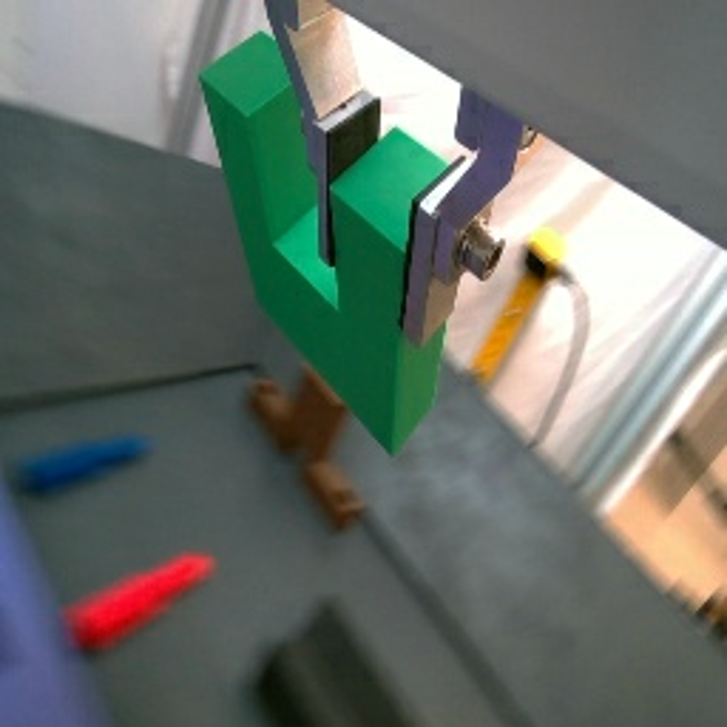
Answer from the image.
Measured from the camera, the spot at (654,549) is 325.4 centimetres away.
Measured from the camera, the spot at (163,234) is 51.8 centimetres away.
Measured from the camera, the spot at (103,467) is 40.8 centimetres away.
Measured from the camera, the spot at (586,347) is 58.9 centimetres away.
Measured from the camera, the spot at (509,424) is 58.4 centimetres away.
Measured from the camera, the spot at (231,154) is 17.2 centimetres away.
